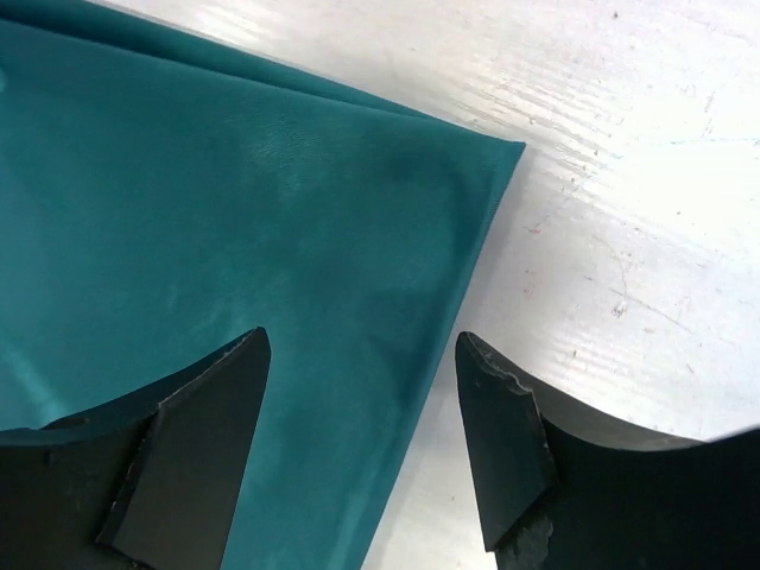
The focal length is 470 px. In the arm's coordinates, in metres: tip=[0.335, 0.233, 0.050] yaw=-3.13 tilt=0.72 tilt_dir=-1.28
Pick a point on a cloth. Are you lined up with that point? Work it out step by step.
Cloth: at (202, 190)
Spot straight below the gripper: (383, 319)
Gap right in the image: about -0.074 m
Gap up in the image: about 0.049 m
Image right, in the arm's axes = (cos(yaw), sin(yaw)) = (cos(-3.13), sin(-3.13)) = (-1.000, -0.012)
Image up, in the arm's axes = (-sin(yaw), cos(yaw)) = (0.012, -1.000)
Move = gap right * image right + gap up * image up = -0.074 * (-1.000, -0.012) + 0.049 * (0.012, -1.000) = (0.075, -0.048) m
New position = tip + move = (0.335, 0.233) + (0.075, -0.048) = (0.410, 0.185) m
Length of the move = sqrt(0.075^2 + (-0.048)^2) = 0.089 m
Lined up (within 0.02 m)? 0.089 >= 0.02, so no
